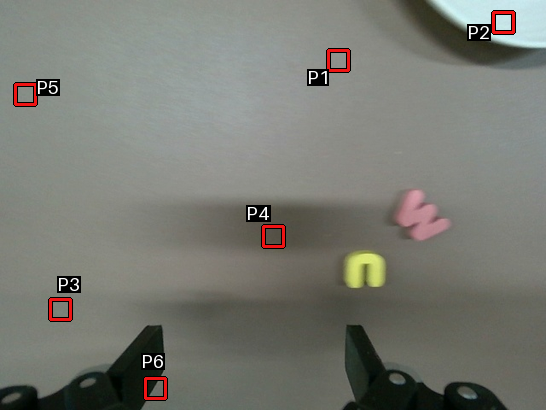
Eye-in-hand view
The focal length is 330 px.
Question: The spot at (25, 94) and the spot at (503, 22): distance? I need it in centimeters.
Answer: 28.2 centimeters

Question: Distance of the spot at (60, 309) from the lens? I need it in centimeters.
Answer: 21.7 centimeters

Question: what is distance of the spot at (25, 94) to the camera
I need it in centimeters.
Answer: 19.4 centimeters

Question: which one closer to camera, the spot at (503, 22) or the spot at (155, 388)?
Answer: The spot at (503, 22)

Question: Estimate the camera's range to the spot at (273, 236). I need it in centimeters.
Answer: 22.0 centimeters

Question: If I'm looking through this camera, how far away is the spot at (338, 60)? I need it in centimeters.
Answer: 20.4 centimeters

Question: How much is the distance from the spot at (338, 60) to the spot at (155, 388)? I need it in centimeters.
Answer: 25.3 centimeters

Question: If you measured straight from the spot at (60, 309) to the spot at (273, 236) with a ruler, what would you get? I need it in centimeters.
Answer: 15.0 centimeters

